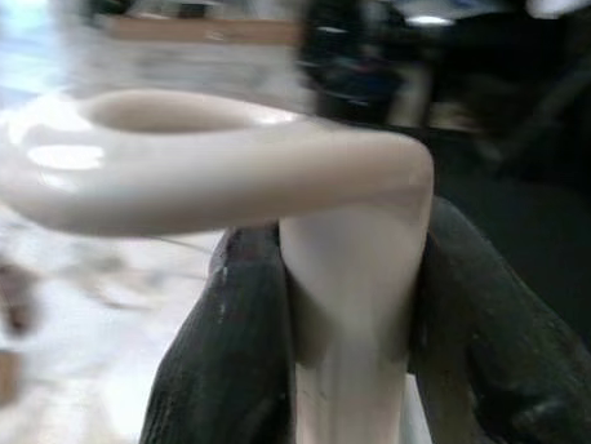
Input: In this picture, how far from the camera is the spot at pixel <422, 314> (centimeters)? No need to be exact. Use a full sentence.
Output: Measured from the camera, the spot at pixel <422, 314> is 8 centimeters away.
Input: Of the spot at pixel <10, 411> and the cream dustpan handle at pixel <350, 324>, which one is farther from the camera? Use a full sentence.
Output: Comparing how far the cream dustpan handle at pixel <350, 324> and the spot at pixel <10, 411> are from the camera, the farther is the spot at pixel <10, 411>.
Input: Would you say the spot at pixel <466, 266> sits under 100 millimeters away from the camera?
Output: yes
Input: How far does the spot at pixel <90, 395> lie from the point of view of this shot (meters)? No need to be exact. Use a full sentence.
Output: Along the camera's viewing axis, the spot at pixel <90, 395> is 0.90 meters out.
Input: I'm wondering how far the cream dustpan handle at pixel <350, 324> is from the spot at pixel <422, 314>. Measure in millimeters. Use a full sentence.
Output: The 3D distance between the spot at pixel <422, 314> and the cream dustpan handle at pixel <350, 324> comes to 11 millimeters.
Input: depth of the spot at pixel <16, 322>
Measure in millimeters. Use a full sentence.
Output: The spot at pixel <16, 322> lies at roughly 1011 millimeters from the camera.
